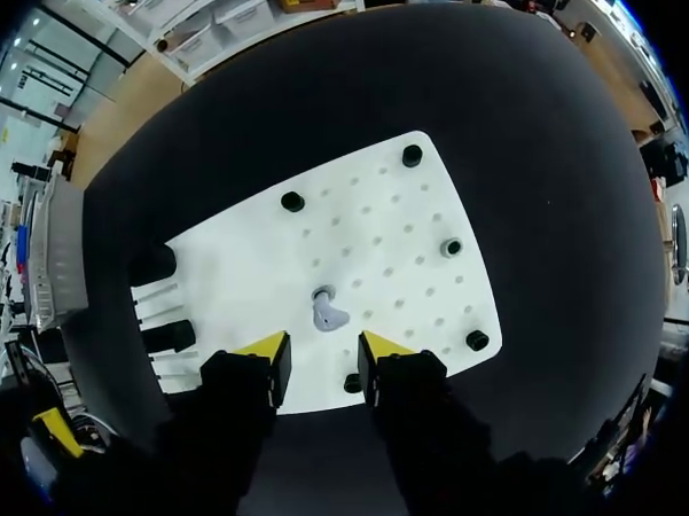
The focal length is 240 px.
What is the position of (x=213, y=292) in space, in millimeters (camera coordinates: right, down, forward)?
(-96, 27, 159)

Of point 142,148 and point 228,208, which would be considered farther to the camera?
point 142,148

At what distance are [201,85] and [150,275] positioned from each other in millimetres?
211

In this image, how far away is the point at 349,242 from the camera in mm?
146

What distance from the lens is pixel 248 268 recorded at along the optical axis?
155mm

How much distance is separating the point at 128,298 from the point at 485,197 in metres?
0.35

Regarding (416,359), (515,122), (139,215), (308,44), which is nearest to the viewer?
(416,359)

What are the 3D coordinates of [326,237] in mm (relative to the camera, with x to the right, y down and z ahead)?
(-11, -12, 149)

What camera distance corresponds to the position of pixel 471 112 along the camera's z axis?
141mm

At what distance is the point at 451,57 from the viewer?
0.470 ft

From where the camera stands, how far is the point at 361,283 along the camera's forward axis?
0.14 m

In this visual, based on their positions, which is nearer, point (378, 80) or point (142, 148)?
point (378, 80)

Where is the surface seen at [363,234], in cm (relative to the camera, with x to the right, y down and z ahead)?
(1.2, -1.4, 14.5)

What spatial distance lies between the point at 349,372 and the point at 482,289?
98 millimetres

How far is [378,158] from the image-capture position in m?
0.14

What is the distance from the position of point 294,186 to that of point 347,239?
0.166 feet

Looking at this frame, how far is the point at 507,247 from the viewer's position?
136 millimetres

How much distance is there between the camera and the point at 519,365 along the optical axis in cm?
13.0

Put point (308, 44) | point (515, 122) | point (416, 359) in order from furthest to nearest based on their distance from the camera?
point (308, 44), point (515, 122), point (416, 359)

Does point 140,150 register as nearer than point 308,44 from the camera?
No

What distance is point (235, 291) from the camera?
0.16 m

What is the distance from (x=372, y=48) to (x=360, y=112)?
3.16 inches

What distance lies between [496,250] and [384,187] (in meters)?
0.09
